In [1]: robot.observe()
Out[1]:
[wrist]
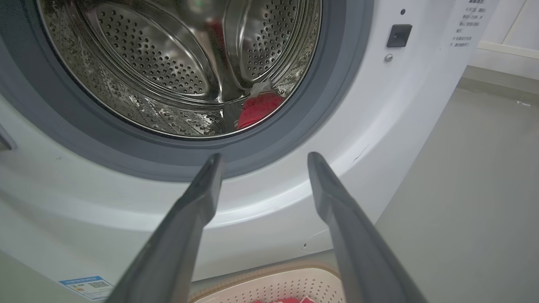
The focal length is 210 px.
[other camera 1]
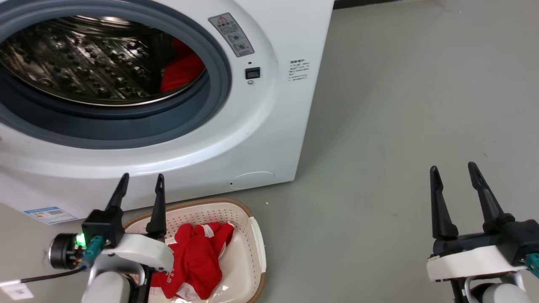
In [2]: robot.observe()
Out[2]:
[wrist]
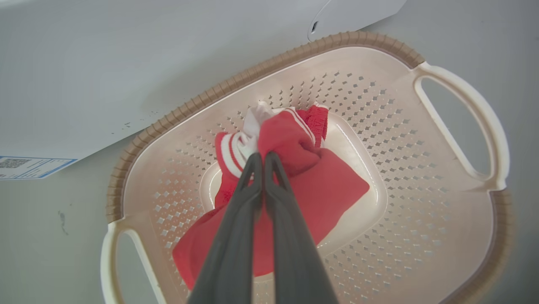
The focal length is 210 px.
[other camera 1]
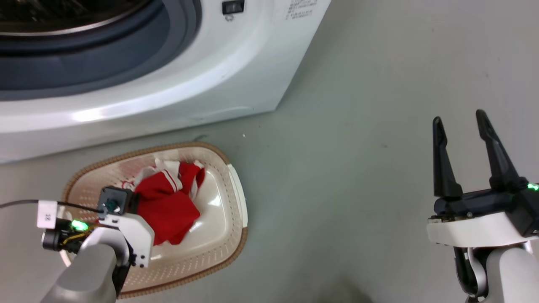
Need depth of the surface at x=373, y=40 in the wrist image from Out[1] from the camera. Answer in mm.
212 mm
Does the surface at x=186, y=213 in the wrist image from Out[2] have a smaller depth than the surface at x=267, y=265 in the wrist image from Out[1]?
yes
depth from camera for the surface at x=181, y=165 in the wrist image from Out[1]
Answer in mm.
273 mm
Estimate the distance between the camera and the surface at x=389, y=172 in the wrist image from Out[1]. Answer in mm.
336 mm
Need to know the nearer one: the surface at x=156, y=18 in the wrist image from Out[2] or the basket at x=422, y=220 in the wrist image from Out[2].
the surface at x=156, y=18 in the wrist image from Out[2]
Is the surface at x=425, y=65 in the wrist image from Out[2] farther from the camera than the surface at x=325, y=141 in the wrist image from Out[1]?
no
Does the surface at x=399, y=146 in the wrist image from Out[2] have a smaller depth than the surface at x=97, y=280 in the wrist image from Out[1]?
yes
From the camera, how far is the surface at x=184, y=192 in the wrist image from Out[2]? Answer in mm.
243 mm
